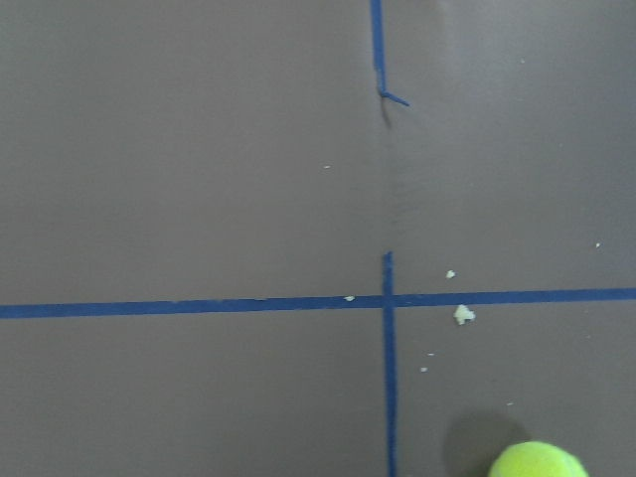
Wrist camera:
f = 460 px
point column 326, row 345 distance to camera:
365 mm
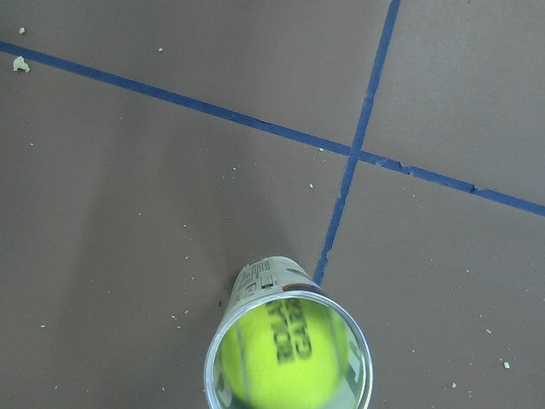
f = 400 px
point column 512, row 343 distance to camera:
397 mm
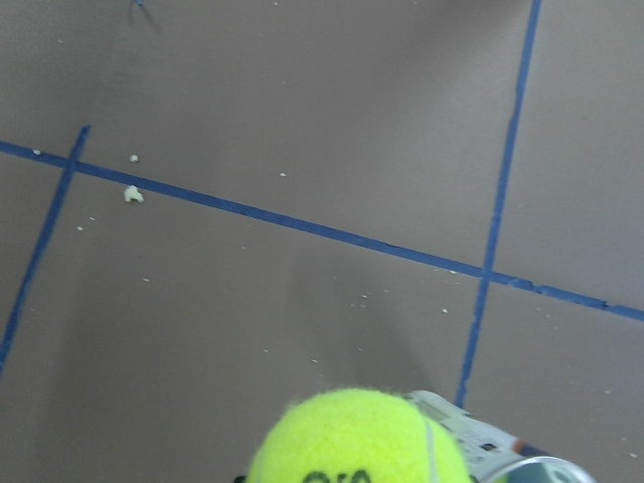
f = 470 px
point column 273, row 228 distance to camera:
437 mm
